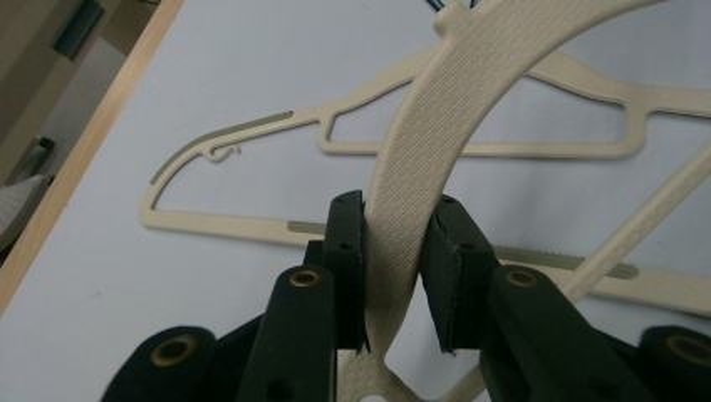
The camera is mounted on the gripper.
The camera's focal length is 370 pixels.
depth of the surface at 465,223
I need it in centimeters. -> 8.3 centimeters.
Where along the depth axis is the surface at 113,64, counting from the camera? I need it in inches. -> 69.8 inches.
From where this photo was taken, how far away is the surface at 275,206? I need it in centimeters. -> 20.8 centimeters.
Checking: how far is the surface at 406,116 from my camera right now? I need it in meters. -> 0.079 meters.
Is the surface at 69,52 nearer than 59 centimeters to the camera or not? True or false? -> False.
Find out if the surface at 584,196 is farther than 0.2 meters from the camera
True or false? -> False.
